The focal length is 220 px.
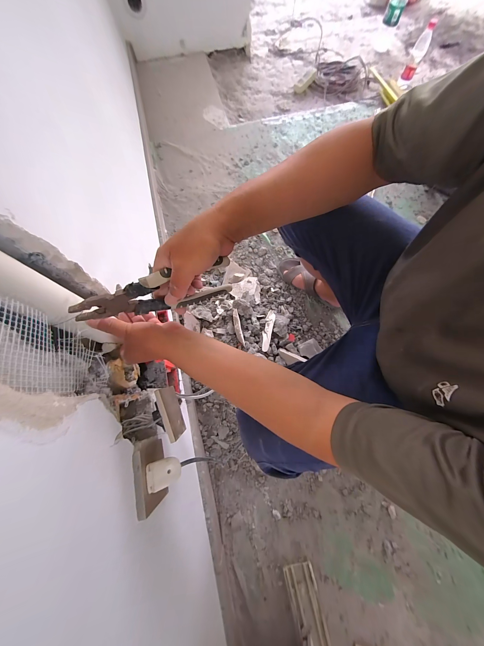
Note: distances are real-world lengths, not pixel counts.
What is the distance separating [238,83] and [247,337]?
4.958 ft

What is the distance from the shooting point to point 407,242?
0.37 m

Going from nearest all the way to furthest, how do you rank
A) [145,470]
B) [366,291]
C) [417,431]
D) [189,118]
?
1. [417,431]
2. [145,470]
3. [366,291]
4. [189,118]

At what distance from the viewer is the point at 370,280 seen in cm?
40.9

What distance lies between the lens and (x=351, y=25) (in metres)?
1.34

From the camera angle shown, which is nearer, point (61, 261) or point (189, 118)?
point (61, 261)

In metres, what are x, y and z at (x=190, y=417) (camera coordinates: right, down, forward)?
(-0.142, 0.264, 0.617)

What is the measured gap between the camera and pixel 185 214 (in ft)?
3.00

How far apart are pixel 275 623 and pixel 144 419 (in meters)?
0.68

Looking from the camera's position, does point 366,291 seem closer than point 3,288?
No

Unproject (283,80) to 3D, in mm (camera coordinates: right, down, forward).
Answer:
(238, -1364, 1242)

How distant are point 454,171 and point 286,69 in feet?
5.39

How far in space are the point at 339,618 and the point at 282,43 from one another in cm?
255.6

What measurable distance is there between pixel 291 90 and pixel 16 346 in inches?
66.81

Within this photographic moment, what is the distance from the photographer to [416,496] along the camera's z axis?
18.3 cm

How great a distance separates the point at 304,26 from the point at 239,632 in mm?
2752

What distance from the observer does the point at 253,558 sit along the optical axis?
585 mm

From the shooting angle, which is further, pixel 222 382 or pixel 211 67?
pixel 211 67

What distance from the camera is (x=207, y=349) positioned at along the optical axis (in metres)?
0.32

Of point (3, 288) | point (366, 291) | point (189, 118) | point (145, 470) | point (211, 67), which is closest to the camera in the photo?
point (3, 288)

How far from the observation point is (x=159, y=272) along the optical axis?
0.904 ft

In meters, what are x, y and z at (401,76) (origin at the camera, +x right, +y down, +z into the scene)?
(0.817, -1.250, 1.107)

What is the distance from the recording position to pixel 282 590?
569 millimetres
